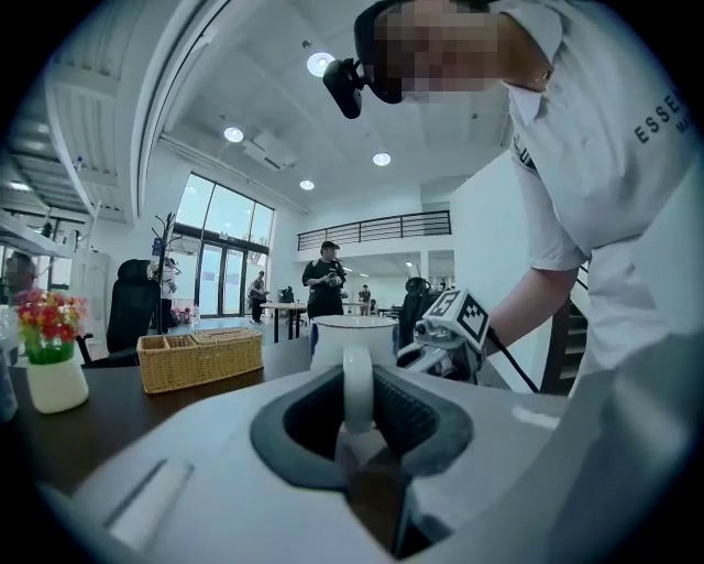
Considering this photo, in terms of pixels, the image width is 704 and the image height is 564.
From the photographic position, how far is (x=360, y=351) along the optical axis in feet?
0.339

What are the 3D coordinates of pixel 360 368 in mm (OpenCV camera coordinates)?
(5, 53, 97)

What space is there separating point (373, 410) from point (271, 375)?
0.400 m

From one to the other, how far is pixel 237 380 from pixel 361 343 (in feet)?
1.356

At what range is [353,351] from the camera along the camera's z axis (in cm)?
10.4

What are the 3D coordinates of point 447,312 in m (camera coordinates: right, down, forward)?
(0.125, 0.039, 0.201)

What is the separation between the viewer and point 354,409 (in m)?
0.091

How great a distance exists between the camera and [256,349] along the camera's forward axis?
407 mm

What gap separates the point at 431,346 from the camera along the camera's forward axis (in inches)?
7.91

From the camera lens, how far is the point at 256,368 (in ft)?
1.296

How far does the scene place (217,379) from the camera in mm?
288

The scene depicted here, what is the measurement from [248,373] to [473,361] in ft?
1.628

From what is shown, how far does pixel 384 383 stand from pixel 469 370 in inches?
6.92

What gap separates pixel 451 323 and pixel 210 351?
46.8 centimetres

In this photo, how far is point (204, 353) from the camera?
0.904ft

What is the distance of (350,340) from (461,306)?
166mm

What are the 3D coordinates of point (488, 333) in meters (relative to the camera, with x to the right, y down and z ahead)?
(0.226, 0.083, 0.223)

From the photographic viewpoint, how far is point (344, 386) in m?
0.093
